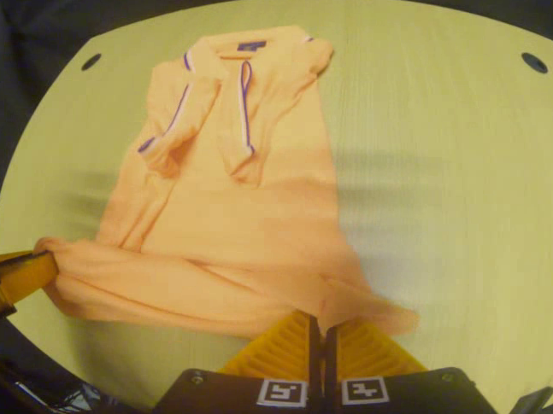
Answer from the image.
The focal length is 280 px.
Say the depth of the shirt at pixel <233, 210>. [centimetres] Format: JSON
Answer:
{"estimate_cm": 23.7}
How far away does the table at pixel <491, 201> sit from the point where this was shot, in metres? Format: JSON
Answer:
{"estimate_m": 0.199}
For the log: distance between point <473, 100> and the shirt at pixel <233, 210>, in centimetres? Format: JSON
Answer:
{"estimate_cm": 30.1}
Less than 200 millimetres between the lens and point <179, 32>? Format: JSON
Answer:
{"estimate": false}
